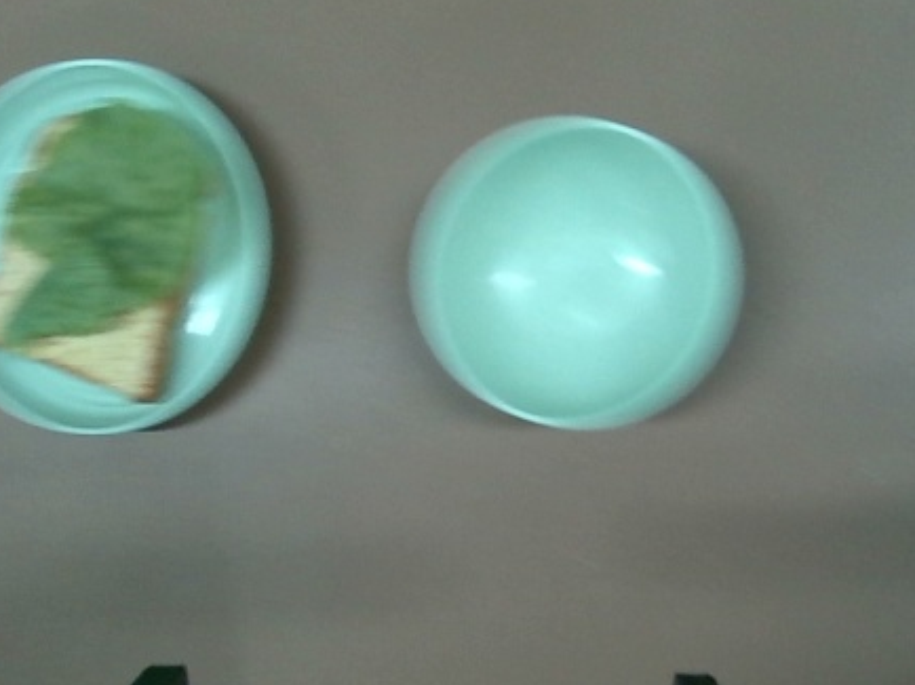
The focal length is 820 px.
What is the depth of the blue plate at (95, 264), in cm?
43.5
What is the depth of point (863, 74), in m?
0.380
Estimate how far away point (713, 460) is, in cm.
40.2
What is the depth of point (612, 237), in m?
0.390
